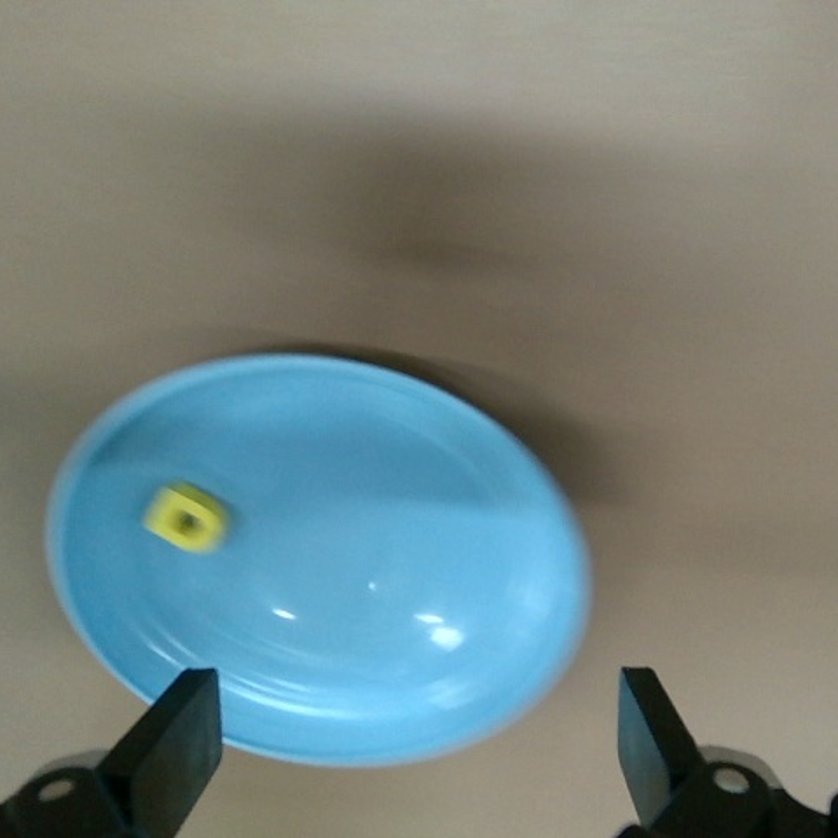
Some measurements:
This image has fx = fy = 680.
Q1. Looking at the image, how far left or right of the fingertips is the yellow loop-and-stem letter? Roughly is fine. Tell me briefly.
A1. Looks like 10 centimetres to the left.

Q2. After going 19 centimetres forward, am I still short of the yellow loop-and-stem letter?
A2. No

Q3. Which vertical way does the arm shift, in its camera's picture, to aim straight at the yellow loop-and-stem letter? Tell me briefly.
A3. Up, toward the yellow loop-and-stem letter.

